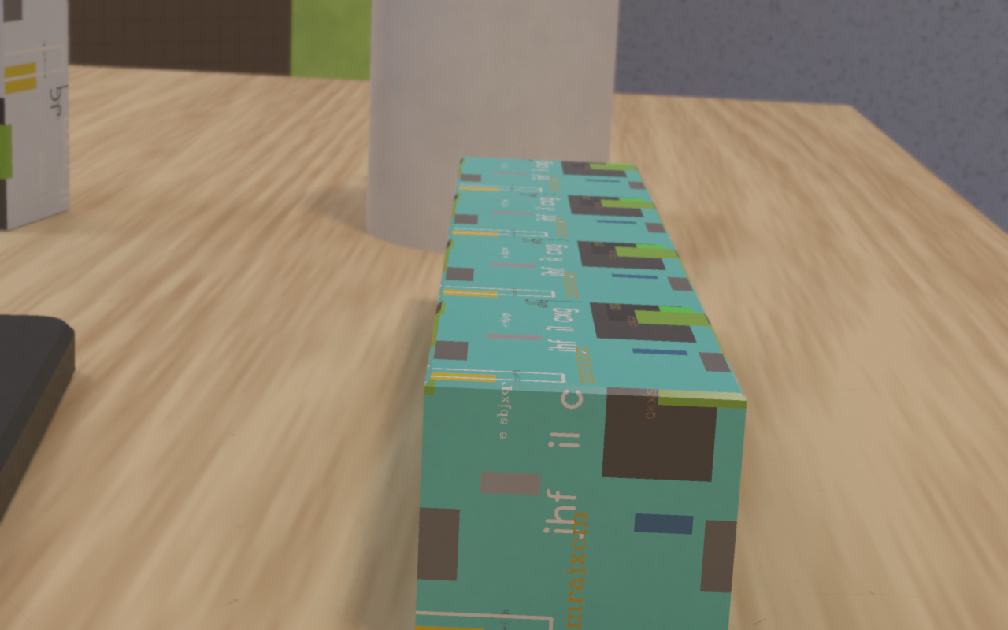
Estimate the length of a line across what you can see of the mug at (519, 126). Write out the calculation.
Physical span ≈ 7.3 cm
Edge pixels: (369, 122), (610, 129)
Span in pixels = √((610 − 369)² + (129 − 122)²) = 241 px
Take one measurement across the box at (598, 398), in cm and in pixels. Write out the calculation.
Physical span ≈ 4.4 cm
Edge pixels: (423, 392), (745, 404)
Span in pixels = √((745 − 423)² + (404 − 392)²) = 322 px
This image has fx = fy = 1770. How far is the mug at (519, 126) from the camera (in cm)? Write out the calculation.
Depth = focal length × physical span ÷ span in pixels = 1770 × 7.3 ÷ 241 = 53.6 cm
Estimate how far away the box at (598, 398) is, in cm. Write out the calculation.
Depth = focal length × physical span ÷ span in pixels = 1770 × 4.4 ÷ 322 = 24.2 cm
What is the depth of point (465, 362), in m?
0.25
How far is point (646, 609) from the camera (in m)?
0.25
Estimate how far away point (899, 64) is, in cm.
407.3
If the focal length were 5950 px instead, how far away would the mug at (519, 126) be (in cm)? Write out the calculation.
Depth = focal length × physical span ÷ span in pixels = 5950 × 7.3 ÷ 241 = 180.2 cm
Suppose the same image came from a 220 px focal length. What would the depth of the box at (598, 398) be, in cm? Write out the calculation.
Depth = focal length × physical span ÷ span in pixels = 220 × 4.4 ÷ 322 = 3.0 cm
